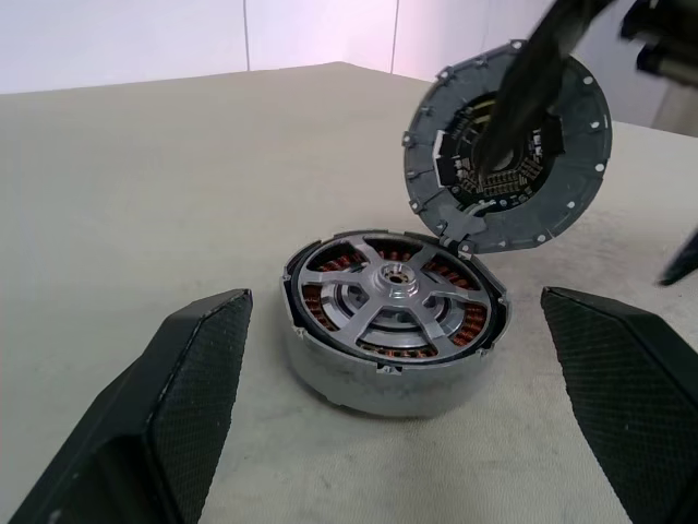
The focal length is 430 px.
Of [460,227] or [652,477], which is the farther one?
[460,227]

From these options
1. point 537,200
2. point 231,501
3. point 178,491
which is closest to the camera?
point 178,491

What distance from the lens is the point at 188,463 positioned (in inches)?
2.60

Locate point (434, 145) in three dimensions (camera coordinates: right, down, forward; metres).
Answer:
(0.032, -0.047, 0.166)

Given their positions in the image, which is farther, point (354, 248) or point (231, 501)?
point (354, 248)

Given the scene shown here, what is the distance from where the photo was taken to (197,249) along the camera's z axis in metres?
0.222

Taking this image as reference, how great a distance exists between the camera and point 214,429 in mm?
78

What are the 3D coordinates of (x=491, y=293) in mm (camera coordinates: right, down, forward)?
(52, 10, 159)

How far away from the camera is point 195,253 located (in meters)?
0.219

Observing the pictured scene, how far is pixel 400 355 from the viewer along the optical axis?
0.437 ft

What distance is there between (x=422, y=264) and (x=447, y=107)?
0.060 metres

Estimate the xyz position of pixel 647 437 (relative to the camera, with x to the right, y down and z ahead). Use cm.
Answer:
(4.6, 2.6, 6.6)

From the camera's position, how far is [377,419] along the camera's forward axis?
14.0 cm

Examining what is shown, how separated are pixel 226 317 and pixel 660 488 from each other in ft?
0.256

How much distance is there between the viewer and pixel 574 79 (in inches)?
5.56

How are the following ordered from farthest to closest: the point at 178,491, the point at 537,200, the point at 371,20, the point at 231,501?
the point at 371,20 > the point at 537,200 > the point at 231,501 > the point at 178,491

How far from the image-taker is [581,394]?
0.084m

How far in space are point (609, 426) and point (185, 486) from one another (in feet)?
0.236

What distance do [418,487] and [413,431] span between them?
18 mm

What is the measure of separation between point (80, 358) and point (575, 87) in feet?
0.645

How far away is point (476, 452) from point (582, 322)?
67 millimetres

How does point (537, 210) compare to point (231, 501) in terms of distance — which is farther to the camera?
point (537, 210)

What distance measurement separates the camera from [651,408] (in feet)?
0.214
